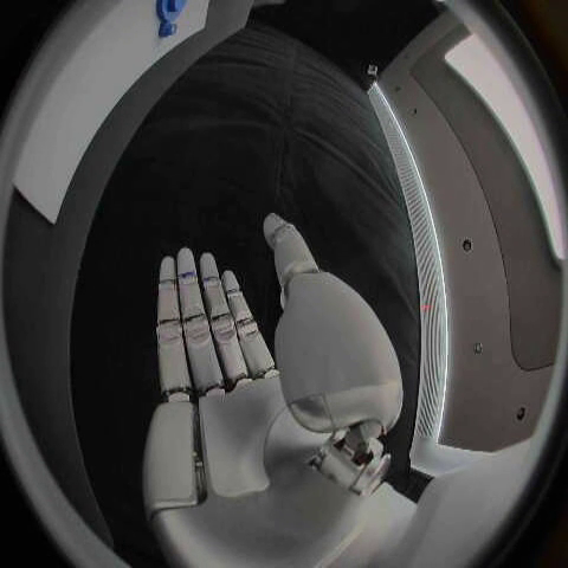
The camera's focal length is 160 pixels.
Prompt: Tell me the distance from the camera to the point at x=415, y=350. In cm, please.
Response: about 102.5 cm

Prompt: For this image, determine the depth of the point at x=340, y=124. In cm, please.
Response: about 105.3 cm

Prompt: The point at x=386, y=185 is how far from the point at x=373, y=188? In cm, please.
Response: about 30.8 cm

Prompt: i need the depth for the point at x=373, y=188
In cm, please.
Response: about 106.6 cm

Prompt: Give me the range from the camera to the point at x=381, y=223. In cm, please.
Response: about 102.9 cm

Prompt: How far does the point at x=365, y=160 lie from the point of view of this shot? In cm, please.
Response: about 110.3 cm

